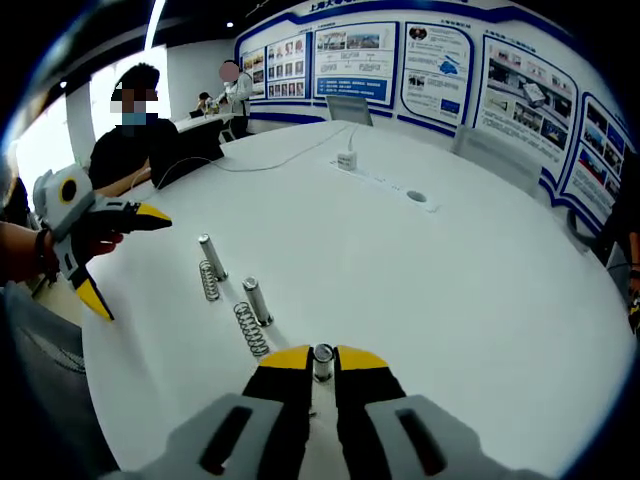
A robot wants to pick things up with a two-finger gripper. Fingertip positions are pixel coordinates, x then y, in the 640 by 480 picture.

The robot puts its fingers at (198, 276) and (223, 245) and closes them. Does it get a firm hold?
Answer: Yes

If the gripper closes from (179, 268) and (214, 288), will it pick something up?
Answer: No

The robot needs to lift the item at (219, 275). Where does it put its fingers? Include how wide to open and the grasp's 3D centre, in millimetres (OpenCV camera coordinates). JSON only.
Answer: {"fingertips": [[201, 271], [216, 249]], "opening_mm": 32, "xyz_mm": [-120, 14, 198]}

